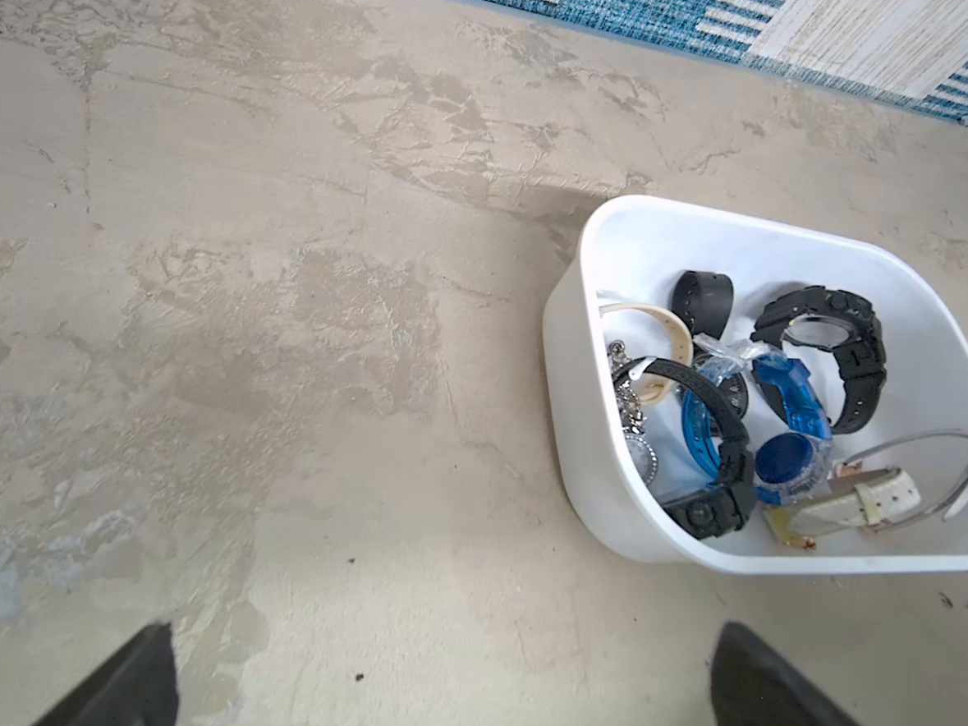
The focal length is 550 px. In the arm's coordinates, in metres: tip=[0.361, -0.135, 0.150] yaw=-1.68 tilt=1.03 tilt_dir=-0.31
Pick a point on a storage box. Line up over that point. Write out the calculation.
Storage box: pixel (646, 237)
Where the gripper would land: (334, 664)
Error right in the picture: about 0.137 m
Error up in the picture: about 0.183 m
Picture right, in the arm's axes = (cos(yaw), sin(yaw)) = (cos(-1.68), sin(-1.68)) = (-0.109, -0.994)
Picture up, in the arm's axes = (-sin(yaw), cos(yaw)) = (0.994, -0.109)
Move = error right * picture right + error up * picture up = 0.137 * (-0.109, -0.994) + 0.183 * (0.994, -0.109) = (0.167, -0.156) m
Goal = tip + move = (0.361, -0.135) + (0.167, -0.156) = (0.528, -0.291) m
Length of the move = sqrt(0.167^2 + (-0.156)^2) = 0.229 m
Lined up before the move (within 0.02 m)? 0.229 >= 0.02, so no
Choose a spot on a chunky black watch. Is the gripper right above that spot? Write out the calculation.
Chunky black watch: pixel (827, 319)
Where the gripper would land: (334, 664)
Error right in the picture: about 0.261 m
Error up in the picture: about 0.162 m
Picture right, in the arm's axes = (cos(yaw), sin(yaw)) = (cos(-1.68), sin(-1.68)) = (-0.109, -0.994)
Picture up, in the arm's axes = (-sin(yaw), cos(yaw)) = (0.994, -0.109)
Move = error right * picture right + error up * picture up = 0.261 * (-0.109, -0.994) + 0.162 * (0.994, -0.109) = (0.133, -0.277) m
Goal = tip + move = (0.361, -0.135) + (0.133, -0.277) = (0.494, -0.412) m
Length of the move = sqrt(0.133^2 + (-0.277)^2) = 0.307 m
Lined up (within 0.02 m)? 0.307 >= 0.02, so no
